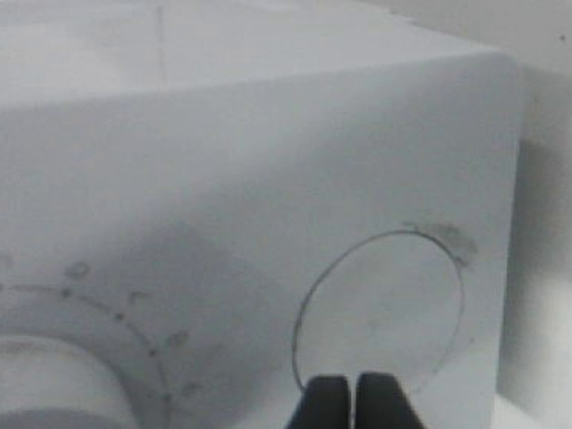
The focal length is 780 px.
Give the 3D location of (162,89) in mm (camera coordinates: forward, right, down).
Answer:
(103, -16, -16)

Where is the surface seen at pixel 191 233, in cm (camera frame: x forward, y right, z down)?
(11.0, -1.3, 0.3)

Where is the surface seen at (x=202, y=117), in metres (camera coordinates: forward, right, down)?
(0.106, -0.011, -0.013)

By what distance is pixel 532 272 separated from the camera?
0.159 meters

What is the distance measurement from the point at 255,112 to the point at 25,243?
3.5 centimetres

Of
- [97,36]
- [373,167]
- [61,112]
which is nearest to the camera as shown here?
[61,112]

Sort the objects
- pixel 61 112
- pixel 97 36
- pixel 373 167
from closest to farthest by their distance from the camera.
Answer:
pixel 61 112, pixel 373 167, pixel 97 36

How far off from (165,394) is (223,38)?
0.063 m

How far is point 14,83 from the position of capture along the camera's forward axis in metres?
0.107

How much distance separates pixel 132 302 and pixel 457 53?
63 millimetres

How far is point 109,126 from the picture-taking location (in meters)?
0.101

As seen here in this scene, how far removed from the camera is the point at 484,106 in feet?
0.418

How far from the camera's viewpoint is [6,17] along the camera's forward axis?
0.527ft

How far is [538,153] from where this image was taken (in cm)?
15.2

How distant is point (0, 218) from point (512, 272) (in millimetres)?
108

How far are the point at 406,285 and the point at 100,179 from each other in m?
0.056

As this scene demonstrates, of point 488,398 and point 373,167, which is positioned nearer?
point 373,167

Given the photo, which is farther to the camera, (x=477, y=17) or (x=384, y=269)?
(x=477, y=17)

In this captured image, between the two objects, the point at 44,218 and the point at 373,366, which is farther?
the point at 373,366

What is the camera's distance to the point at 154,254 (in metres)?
0.109

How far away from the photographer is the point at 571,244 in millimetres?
148

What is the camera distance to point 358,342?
5.17 inches

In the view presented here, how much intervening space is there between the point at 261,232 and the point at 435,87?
0.118 ft
